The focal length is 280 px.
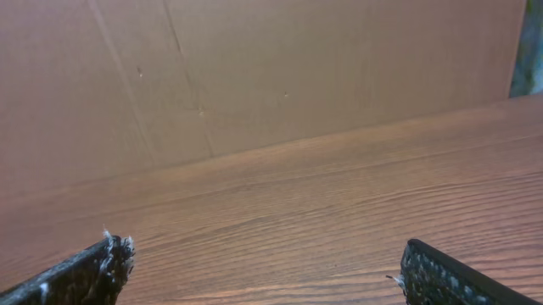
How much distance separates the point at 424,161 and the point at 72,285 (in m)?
0.489

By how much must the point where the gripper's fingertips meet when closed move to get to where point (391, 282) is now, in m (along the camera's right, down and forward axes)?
(0.123, 0.097, 0.179)

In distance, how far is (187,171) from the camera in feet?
2.027

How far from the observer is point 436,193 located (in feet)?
1.228

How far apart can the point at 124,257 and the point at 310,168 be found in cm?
44.0

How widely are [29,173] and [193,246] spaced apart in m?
0.585

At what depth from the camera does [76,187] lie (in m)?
0.675

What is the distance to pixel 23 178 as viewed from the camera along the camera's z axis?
0.691m

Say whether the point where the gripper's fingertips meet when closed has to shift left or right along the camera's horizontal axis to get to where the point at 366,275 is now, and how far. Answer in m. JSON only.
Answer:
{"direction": "right", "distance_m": 0.102}

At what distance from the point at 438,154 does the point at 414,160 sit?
0.136 feet

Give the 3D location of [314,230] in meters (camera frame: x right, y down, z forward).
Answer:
(0.060, 0.104, 0.364)

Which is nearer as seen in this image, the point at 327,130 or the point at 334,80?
the point at 334,80

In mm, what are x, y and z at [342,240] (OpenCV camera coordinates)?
(90, 110, 338)

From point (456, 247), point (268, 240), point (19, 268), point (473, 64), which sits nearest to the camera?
point (456, 247)

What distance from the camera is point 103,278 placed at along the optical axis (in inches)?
3.06

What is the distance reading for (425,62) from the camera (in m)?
0.565

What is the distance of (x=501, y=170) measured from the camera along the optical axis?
1.272 feet

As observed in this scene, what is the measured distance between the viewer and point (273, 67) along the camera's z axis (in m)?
0.574

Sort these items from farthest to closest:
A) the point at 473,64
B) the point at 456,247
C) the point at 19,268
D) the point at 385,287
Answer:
the point at 473,64 → the point at 19,268 → the point at 456,247 → the point at 385,287

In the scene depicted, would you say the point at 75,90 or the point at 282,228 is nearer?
the point at 282,228

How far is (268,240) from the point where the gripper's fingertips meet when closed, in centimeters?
28.4

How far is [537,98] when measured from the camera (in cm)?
56.2

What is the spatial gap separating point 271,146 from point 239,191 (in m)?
0.178

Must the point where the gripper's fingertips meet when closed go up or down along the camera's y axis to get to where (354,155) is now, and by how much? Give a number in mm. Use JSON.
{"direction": "up", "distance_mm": 27}

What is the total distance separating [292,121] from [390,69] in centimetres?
23.3

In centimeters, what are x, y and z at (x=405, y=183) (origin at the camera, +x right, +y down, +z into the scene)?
(20.4, 4.8, 41.1)

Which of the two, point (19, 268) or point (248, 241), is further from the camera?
point (19, 268)
